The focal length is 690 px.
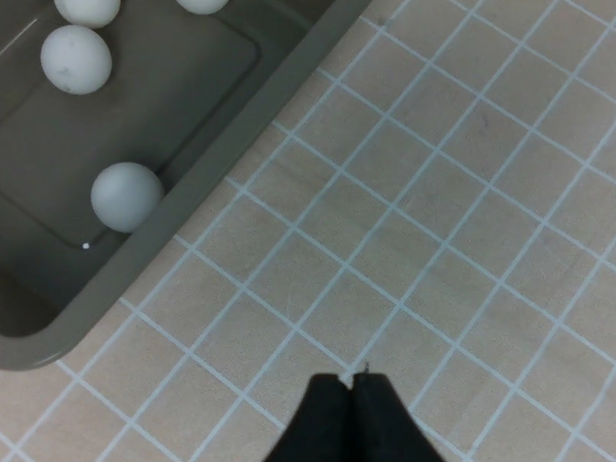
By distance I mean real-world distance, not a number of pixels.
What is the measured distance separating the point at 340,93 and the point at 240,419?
0.211 meters

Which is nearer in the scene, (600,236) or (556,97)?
(600,236)

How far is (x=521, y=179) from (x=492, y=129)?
0.124 ft

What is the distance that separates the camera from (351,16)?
360 mm

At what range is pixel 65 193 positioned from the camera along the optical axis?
1.391 feet

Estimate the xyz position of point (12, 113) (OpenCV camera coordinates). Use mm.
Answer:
(-184, -73, 443)

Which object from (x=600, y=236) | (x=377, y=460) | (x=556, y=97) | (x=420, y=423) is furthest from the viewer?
(x=556, y=97)

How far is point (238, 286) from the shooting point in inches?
15.95

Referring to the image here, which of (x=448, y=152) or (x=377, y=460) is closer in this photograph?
(x=377, y=460)

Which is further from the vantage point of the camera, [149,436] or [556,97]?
[556,97]

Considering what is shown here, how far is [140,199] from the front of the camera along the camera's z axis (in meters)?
0.387

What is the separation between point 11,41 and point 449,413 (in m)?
0.358

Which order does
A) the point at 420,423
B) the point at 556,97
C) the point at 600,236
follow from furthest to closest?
the point at 556,97 > the point at 600,236 > the point at 420,423

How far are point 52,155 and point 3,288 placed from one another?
92mm

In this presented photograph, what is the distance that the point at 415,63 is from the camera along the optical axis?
1.485 feet

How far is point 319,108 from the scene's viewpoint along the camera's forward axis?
1.453 ft

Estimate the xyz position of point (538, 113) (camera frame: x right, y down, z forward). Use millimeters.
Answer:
(146, -74, 438)

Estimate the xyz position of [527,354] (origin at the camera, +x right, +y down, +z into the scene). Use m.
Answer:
(0.124, 0.070, 0.387)

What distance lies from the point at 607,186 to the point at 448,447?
0.613 feet

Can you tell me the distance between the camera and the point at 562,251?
407mm

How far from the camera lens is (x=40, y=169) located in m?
0.430

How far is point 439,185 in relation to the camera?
1.388 feet

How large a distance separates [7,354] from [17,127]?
186mm
